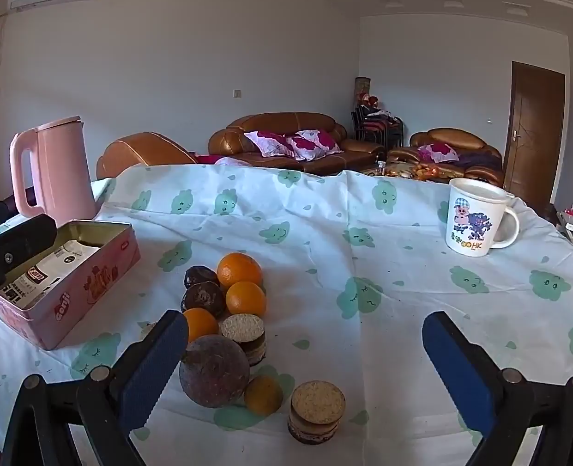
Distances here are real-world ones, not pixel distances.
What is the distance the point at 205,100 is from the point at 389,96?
3009mm

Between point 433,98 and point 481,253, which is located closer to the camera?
point 481,253

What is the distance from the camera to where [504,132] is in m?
2.954

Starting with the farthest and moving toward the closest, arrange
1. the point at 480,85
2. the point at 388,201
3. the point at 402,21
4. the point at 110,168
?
the point at 402,21
the point at 480,85
the point at 110,168
the point at 388,201

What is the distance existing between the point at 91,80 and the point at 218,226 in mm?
2383

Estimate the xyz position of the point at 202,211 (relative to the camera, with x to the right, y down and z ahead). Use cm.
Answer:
(-15.5, -3.8, 50.2)

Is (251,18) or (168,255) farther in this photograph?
(251,18)

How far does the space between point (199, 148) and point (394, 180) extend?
103.43 inches

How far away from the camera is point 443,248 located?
0.375 m

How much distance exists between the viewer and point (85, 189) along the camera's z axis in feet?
1.543

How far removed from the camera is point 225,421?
157 mm

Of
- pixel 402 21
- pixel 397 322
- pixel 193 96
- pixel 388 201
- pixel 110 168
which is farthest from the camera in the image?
pixel 402 21

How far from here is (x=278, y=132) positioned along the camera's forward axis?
117.54 inches

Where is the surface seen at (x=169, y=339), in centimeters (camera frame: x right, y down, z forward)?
(-4.2, 3.7, 8.9)

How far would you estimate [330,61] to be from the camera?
3694mm

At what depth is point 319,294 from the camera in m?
0.289

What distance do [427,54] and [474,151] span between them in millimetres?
1774

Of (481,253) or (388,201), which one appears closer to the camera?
(481,253)

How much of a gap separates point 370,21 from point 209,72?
10.549ft

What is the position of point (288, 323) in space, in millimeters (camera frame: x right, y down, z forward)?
(1, 83, 251)

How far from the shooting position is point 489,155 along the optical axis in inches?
110.48

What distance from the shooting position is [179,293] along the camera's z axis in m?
0.288

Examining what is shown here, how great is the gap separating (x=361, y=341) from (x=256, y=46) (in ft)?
11.286
